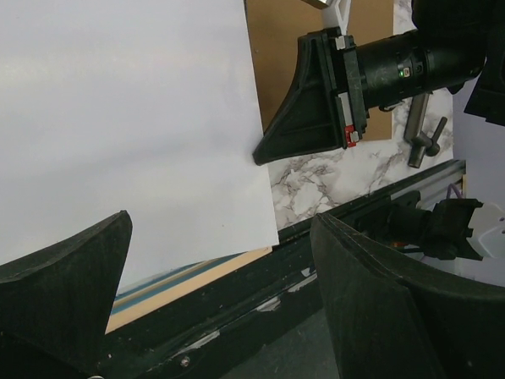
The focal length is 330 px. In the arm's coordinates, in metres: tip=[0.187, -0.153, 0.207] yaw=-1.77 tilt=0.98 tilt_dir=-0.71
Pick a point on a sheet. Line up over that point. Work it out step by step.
Sheet: at (108, 100)
Where the gripper would land: (107, 189)
Gap right in the image ~ 0.003 m
Gap up in the image ~ 0.081 m
Image right, in the arm's axes = (cos(yaw), sin(yaw)) = (cos(-1.77), sin(-1.77)) = (-0.198, -0.980)
Image up, in the arm's axes = (-sin(yaw), cos(yaw)) = (0.980, -0.198)
Move = gap right * image right + gap up * image up = 0.003 * (-0.198, -0.980) + 0.081 * (0.980, -0.198) = (0.079, -0.019) m
New position = tip + move = (0.187, -0.153) + (0.079, -0.019) = (0.266, -0.172) m
Distance to move = sqrt(0.079**2 + (-0.019)**2) = 0.081 m
Lined up to begin with (within 0.02 m)? 0.081 >= 0.02, so no
